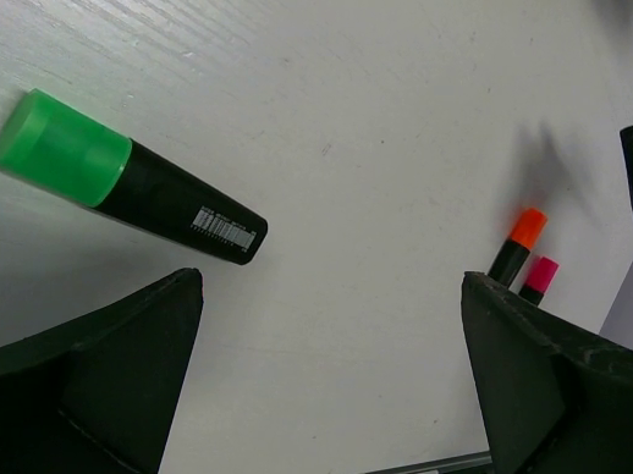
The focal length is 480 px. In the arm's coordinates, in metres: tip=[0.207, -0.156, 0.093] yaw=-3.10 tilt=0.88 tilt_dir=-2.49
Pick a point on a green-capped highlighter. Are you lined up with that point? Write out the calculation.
Green-capped highlighter: pixel (50, 145)
Spot straight below the gripper: (215, 218)
Gap right in the picture ≈ -0.051 m
Gap up in the picture ≈ 0.040 m
Picture right, in the arm's axes = (cos(yaw), sin(yaw)) = (cos(-3.10), sin(-3.10)) = (-0.999, -0.042)
Picture up, in the arm's axes = (-sin(yaw), cos(yaw)) = (0.042, -0.999)
Move = gap right * picture right + gap up * picture up = -0.051 * (-0.999, -0.042) + 0.040 * (0.042, -0.999) = (0.053, -0.038) m
Target = tip + move = (0.207, -0.156) + (0.053, -0.038) = (0.260, -0.194) m
Distance to move = sqrt(0.053^2 + (-0.038)^2) = 0.065 m
Lined up (within 0.02 m)? 0.065 >= 0.02, so no
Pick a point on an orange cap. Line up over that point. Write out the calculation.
Orange cap: pixel (528, 229)
Spot straight below the gripper: (215, 218)
Gap right in the picture ≈ 0.273 m
Gap up in the picture ≈ -0.090 m
Picture right, in the arm's axes = (cos(yaw), sin(yaw)) = (cos(-3.10), sin(-3.10)) = (-0.999, -0.042)
Picture up, in the arm's axes = (-sin(yaw), cos(yaw)) = (0.042, -0.999)
Move = gap right * picture right + gap up * picture up = 0.273 * (-0.999, -0.042) + (-0.090) * (0.042, -0.999) = (-0.277, 0.078) m
Target = tip + move = (0.207, -0.156) + (-0.277, 0.078) = (-0.070, -0.078) m
Distance to move = sqrt((-0.277)^2 + 0.078^2) = 0.288 m
Already lined up (within 0.02 m)? 0.288 >= 0.02, so no
